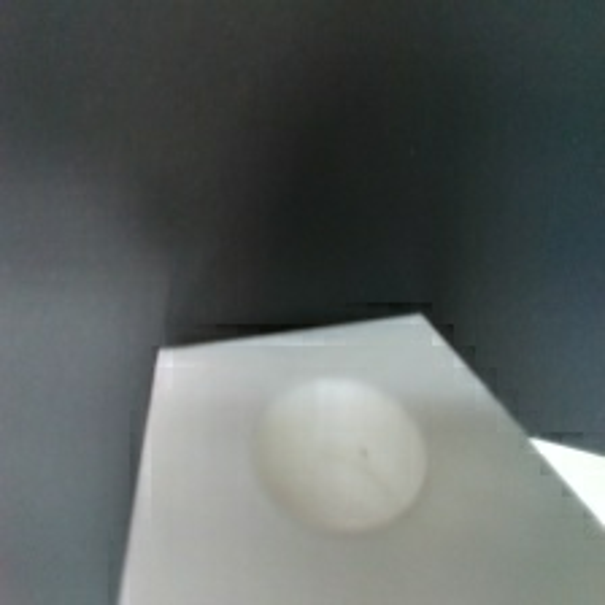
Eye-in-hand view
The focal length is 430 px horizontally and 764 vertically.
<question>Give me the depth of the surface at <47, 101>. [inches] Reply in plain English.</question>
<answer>From the look of it, the surface at <47, 101> is 2.8 inches from the camera.</answer>
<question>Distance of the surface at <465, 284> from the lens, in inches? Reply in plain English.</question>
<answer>The surface at <465, 284> appears at a camera distance of 3.9 inches.</answer>
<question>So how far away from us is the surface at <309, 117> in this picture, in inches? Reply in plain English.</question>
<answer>Relative to the camera, the surface at <309, 117> sits at a depth of 3.1 inches.</answer>
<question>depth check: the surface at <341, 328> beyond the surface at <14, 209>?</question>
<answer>yes</answer>
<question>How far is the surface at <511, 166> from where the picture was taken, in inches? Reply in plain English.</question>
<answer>The surface at <511, 166> appears at a camera distance of 3.6 inches.</answer>
